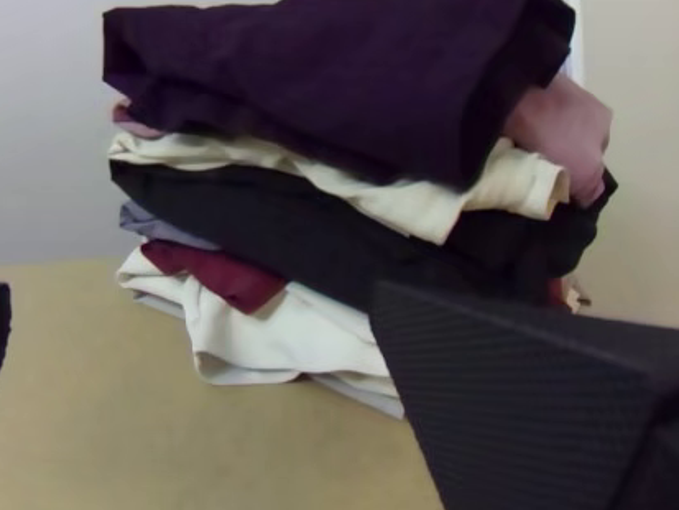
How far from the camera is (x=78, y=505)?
0.241 m

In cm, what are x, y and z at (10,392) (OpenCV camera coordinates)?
(-20.9, 10.0, 32.1)

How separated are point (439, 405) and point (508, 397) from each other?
0.018m

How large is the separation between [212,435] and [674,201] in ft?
2.264

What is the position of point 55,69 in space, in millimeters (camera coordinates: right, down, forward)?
(-306, -199, 534)

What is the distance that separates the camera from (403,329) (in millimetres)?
100

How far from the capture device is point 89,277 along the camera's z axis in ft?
1.626

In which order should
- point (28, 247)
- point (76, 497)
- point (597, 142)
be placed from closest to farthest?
point (76, 497) < point (597, 142) < point (28, 247)

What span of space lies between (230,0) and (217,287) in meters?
0.358

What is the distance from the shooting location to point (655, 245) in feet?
2.365

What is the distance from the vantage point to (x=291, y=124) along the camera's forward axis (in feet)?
0.939

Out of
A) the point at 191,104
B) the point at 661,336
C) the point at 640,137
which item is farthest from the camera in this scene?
the point at 640,137

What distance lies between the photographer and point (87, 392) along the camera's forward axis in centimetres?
33.1

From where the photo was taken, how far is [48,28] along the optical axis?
515 millimetres

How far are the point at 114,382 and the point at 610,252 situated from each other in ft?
2.166

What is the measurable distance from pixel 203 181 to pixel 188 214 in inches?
1.08

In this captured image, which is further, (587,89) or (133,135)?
(587,89)

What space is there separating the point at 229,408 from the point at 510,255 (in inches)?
7.07

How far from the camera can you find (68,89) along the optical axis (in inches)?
21.52

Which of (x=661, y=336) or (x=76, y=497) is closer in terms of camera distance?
(x=661, y=336)

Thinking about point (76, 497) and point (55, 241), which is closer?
point (76, 497)

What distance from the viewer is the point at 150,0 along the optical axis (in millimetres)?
538

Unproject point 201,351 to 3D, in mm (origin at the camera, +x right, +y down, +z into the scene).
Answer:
(-81, 60, 334)
